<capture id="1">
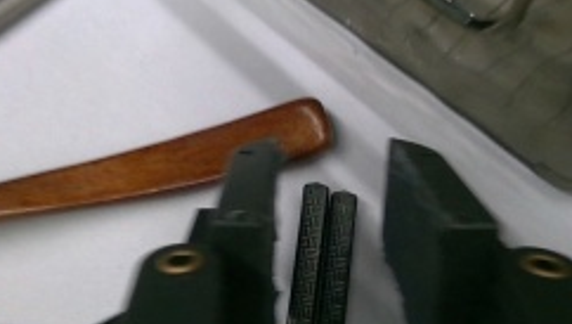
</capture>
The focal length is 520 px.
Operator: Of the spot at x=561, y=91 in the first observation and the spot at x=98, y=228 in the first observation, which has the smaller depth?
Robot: the spot at x=561, y=91 in the first observation
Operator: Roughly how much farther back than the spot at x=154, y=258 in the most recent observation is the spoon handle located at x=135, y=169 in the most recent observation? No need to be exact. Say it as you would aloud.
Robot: five centimetres
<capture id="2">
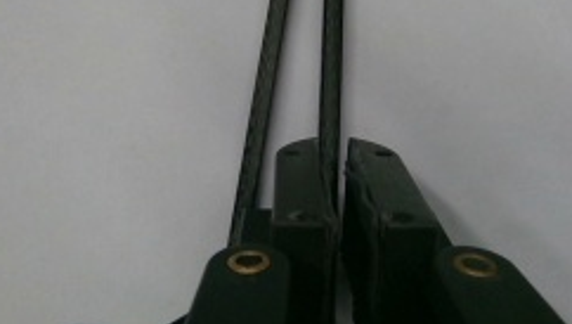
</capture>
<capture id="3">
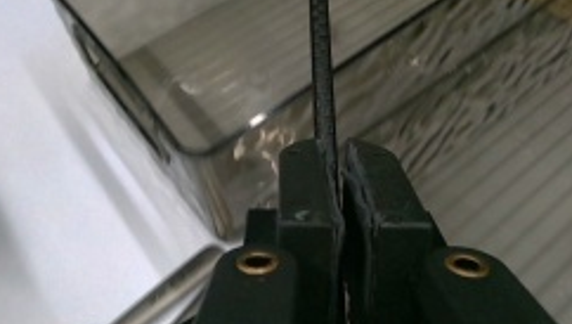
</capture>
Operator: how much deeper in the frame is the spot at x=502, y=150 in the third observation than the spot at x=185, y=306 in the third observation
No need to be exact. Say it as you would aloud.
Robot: four centimetres
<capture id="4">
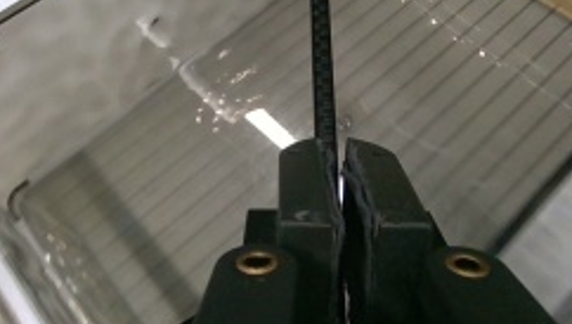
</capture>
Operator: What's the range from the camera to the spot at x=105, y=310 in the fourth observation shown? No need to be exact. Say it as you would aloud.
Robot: twenty centimetres
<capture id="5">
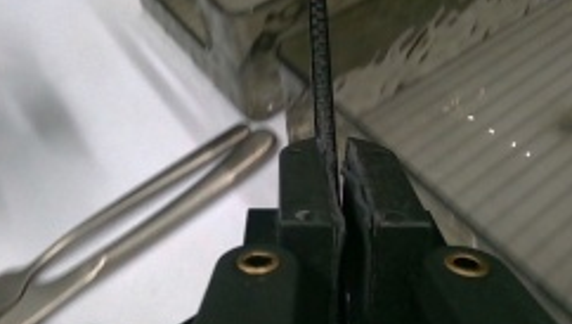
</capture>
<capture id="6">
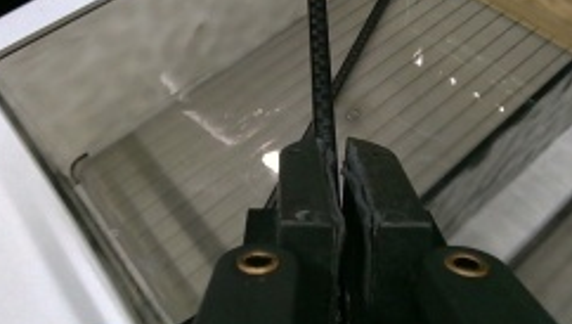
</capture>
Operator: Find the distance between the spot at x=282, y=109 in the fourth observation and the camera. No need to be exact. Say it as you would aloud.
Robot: twenty-three centimetres
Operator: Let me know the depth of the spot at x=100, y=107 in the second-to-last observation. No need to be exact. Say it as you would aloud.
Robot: thirty-one centimetres
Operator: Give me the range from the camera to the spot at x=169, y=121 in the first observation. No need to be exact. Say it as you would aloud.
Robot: fourteen centimetres
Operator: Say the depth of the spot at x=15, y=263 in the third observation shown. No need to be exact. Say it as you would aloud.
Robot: twenty-four centimetres
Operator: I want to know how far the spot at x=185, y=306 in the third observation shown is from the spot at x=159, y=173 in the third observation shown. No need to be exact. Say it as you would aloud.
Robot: eight centimetres
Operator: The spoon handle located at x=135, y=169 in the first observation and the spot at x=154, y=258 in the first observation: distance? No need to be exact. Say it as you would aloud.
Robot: six centimetres
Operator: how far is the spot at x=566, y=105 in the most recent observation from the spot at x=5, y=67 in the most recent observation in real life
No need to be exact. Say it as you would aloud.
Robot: twenty-two centimetres
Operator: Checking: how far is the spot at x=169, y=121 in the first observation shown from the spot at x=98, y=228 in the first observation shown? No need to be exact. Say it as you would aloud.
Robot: three centimetres
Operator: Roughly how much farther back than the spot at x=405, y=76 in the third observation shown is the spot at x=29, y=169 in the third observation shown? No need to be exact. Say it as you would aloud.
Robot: four centimetres
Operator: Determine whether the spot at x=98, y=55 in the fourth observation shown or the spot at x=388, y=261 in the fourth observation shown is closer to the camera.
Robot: the spot at x=388, y=261 in the fourth observation shown
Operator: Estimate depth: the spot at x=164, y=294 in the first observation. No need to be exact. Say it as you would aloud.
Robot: six centimetres
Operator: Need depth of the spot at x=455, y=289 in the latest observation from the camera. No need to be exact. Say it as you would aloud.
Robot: six centimetres
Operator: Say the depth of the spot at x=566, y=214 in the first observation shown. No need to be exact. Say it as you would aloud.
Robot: twelve centimetres
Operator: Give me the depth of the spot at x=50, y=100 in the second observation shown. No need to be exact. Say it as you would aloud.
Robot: thirteen centimetres
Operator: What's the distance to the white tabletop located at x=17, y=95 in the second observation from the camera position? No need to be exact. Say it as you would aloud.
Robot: thirteen centimetres
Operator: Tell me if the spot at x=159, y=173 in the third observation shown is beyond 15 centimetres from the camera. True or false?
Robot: true
